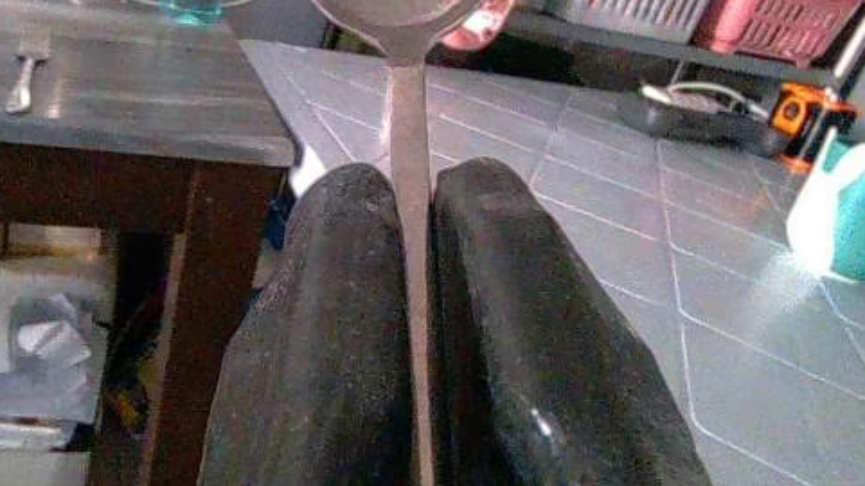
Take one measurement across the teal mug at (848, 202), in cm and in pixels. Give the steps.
Actual span ≈ 11.0 cm
Edge pixels: (848, 137), (848, 281)
Apparent span = 281 - 137 = 144 px
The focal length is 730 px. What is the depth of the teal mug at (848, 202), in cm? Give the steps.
Depth = focal length × actual span / apparent span = 730 × 11.0 / 144 = 55.8 cm
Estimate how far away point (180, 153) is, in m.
0.528
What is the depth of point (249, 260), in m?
0.606
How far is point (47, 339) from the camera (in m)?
0.939
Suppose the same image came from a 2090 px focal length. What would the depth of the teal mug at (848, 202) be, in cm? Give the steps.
Depth = focal length × actual span / apparent span = 2090 × 11.0 / 144 = 159.7 cm
